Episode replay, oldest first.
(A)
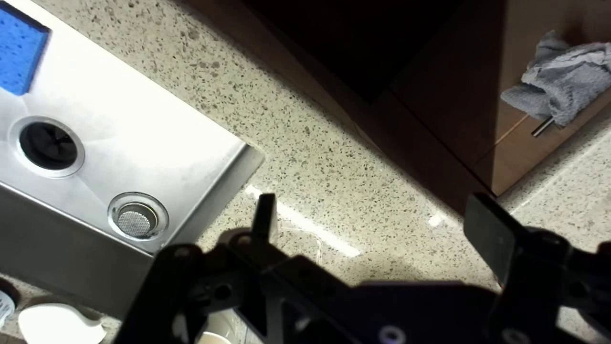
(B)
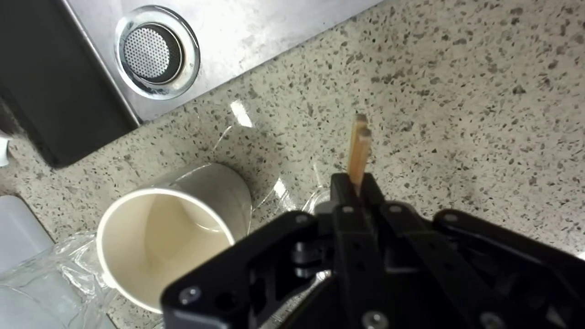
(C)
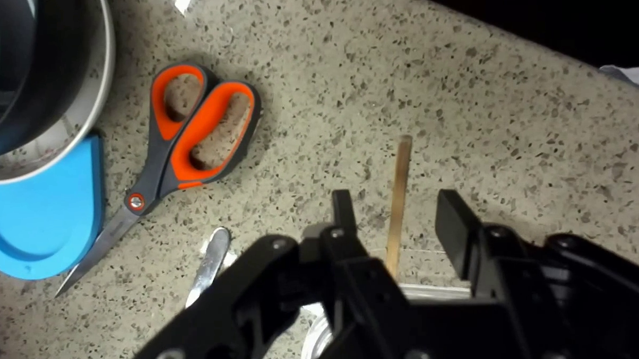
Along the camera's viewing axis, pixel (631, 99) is 216 mm out.
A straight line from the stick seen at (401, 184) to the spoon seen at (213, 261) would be 138 mm long.
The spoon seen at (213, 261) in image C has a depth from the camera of 270 mm.
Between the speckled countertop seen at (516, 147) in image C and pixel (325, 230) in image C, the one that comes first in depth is pixel (325, 230) in image C.
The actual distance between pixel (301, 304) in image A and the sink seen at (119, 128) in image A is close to 596 mm.
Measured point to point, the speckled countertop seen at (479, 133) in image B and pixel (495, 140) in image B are 14 mm apart.
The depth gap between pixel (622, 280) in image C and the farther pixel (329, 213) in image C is 154 mm.
